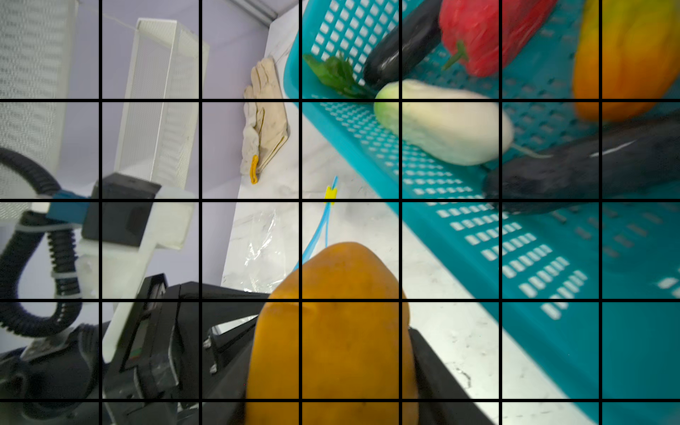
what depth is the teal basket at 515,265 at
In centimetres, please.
12.7 centimetres
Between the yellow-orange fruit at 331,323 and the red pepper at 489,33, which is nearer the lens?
the yellow-orange fruit
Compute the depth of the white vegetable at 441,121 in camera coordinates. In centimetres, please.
19.1 centimetres
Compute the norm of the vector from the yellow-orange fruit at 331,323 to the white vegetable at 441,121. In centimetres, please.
17.7 centimetres
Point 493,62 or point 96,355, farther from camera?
point 493,62
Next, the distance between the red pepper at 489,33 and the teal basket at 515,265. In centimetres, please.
15.3 centimetres
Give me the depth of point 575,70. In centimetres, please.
15.1 centimetres
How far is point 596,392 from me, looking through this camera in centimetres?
8.4 centimetres
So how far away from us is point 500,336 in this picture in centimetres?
18.8 centimetres
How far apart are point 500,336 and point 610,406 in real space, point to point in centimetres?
11.7 centimetres
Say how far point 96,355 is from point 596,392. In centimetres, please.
23.8 centimetres
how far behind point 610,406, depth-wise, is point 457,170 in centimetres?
13.0 centimetres
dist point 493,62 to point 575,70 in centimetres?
5.4 centimetres
